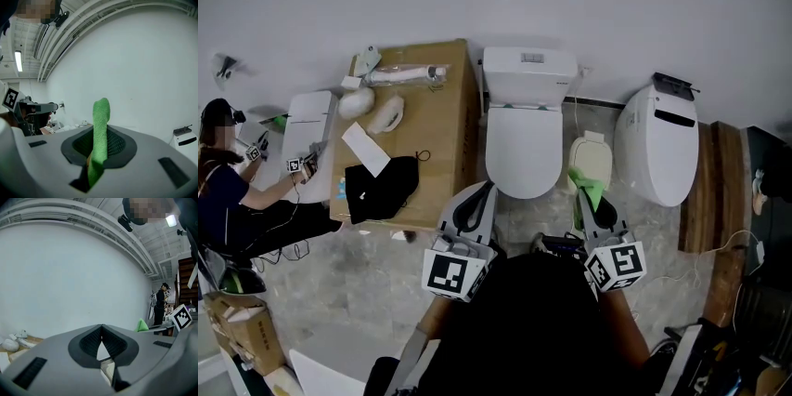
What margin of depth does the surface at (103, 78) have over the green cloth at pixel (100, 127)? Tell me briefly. It's 73.0 cm farther away.
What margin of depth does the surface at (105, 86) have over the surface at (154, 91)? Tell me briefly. It's 32.7 cm farther away.
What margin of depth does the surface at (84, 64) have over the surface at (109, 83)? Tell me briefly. It's 21.0 cm farther away.
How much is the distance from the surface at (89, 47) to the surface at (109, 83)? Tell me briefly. I get 86.0 cm.
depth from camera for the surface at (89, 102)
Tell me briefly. The depth is 101.4 cm.
